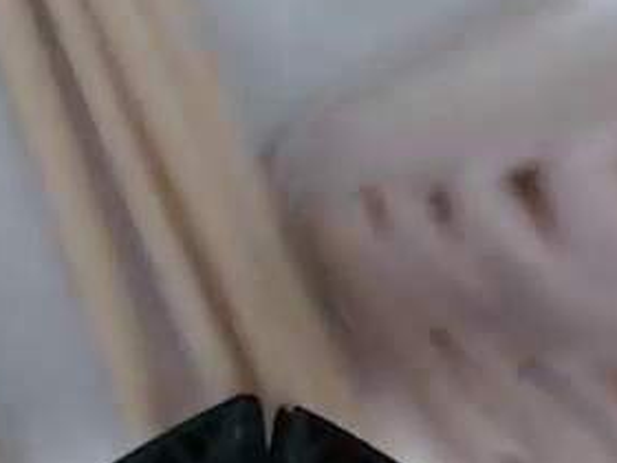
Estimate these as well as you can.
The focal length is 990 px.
Query: Guess how far pixel (x=106, y=51) is from the lens. Answer in a sentence.
Result: From the lens, pixel (x=106, y=51) is about 0.130 m away.
Query: More than 0.06 m between the camera and pixel (x=289, y=78)?
Result: yes
Query: I need to know if pixel (x=60, y=151) is closer than 0.06 m to the camera.
Result: no
Query: From this vantage point, how far off is pixel (x=314, y=155)? Answer in a sentence.
Result: Relative to the camera, pixel (x=314, y=155) sits at a depth of 0.138 m.
Query: camera to pixel (x=155, y=404) distance pls
Answer in a sentence.
Result: In this image, the depth of pixel (x=155, y=404) is roughly 0.135 m.
Query: What's the range from the camera to pixel (x=7, y=448)? Answer in a sentence.
Result: From the look of it, pixel (x=7, y=448) is 0.131 m from the camera.
